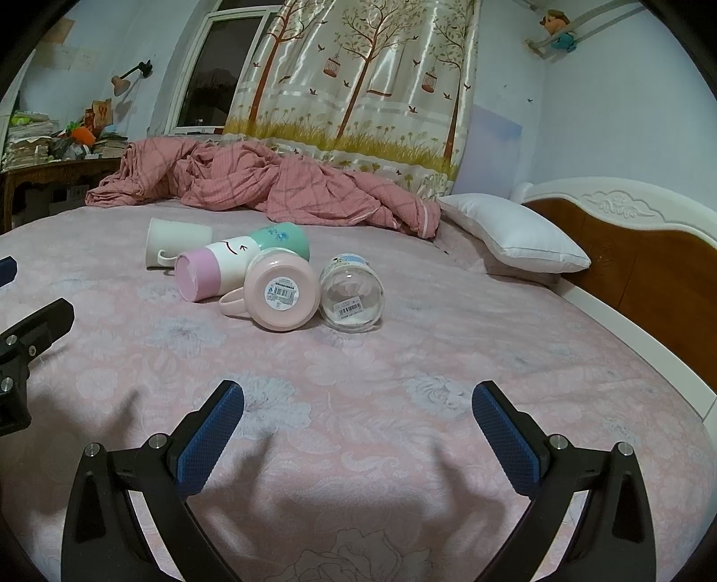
camera depth of the pink mug seen at (x=280, y=291): 27.0 cm
the white mug seen at (x=179, y=242) camera distance: 34.4 cm
camera-to-spot at (x=507, y=164) distance: 122.6 cm
sensor-to-spot at (x=491, y=155) distance: 120.8 cm
distance from the white mug seen at (x=179, y=242) to the pink mug seen at (x=280, y=291): 21.9 cm
the spot at (x=334, y=494) range from camera: 12.5 cm
the spot at (x=433, y=107) camera depth: 101.7 cm
which farther the spot at (x=403, y=470) or the spot at (x=163, y=202): the spot at (x=163, y=202)
